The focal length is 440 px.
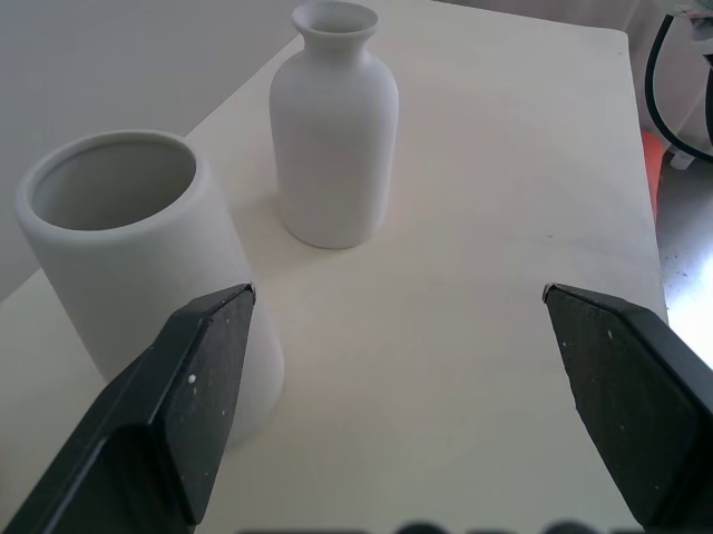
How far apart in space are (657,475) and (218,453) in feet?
0.231

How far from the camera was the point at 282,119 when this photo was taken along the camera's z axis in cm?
24.5

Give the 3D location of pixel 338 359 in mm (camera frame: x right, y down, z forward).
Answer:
(-11, 53, 256)

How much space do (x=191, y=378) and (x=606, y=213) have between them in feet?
1.198

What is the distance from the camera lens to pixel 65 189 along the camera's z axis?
0.462 feet

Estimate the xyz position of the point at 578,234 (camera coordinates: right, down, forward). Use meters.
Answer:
(0.167, -0.026, 0.330)

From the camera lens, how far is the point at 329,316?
276 millimetres

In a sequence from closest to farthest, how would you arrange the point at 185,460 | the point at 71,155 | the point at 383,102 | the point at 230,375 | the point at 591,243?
the point at 185,460 → the point at 230,375 → the point at 71,155 → the point at 383,102 → the point at 591,243

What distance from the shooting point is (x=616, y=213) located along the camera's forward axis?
0.348 meters

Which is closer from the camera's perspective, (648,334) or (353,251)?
(648,334)

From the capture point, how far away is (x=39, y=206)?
0.428ft

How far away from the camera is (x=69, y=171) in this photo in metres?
0.142

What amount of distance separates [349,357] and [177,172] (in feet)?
0.485

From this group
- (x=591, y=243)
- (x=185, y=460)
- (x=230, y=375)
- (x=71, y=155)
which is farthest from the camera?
(x=591, y=243)

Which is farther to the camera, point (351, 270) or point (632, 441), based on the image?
point (351, 270)

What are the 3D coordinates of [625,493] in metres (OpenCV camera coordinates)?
(0.045, 0.038, 0.073)

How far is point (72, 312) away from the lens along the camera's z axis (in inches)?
5.53

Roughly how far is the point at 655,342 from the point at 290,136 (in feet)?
0.711

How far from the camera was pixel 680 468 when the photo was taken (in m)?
0.061

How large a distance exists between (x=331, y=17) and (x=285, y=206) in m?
0.117

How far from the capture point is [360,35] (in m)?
0.218
